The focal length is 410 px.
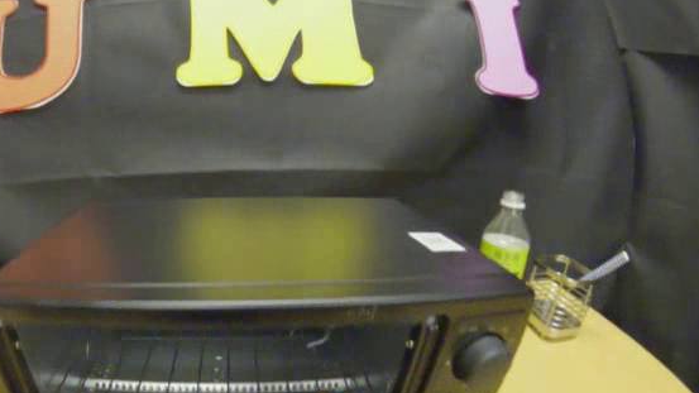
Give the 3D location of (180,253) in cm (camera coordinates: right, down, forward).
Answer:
(-9.8, 3.7, 22.5)

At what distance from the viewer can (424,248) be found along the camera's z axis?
27.2 cm

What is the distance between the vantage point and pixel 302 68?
694 millimetres

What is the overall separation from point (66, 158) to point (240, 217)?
468 millimetres

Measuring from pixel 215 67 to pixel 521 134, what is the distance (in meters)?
0.601

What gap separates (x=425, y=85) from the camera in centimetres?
74.3

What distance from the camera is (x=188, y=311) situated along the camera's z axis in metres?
0.167

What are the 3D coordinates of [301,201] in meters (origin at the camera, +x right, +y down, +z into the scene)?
(-0.043, 0.005, 0.376)

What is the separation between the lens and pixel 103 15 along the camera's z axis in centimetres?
58.6

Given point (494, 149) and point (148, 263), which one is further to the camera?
point (494, 149)

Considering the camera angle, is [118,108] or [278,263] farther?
[118,108]

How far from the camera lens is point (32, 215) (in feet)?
1.810

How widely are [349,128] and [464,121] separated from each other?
228mm

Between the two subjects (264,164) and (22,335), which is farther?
(264,164)

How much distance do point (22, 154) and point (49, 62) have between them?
20.1cm

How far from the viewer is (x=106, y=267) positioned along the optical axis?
19.5 centimetres

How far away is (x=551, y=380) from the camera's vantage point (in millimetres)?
396

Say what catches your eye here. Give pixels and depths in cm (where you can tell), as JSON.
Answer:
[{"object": "black toaster oven", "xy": [253, 268], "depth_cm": 21.4}, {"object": "wire holder", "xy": [559, 293]}, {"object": "knob", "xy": [480, 356], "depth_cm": 20.5}, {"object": "wire rack", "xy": [215, 375]}, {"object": "green-filled bottle", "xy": [506, 236], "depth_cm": 45.2}]
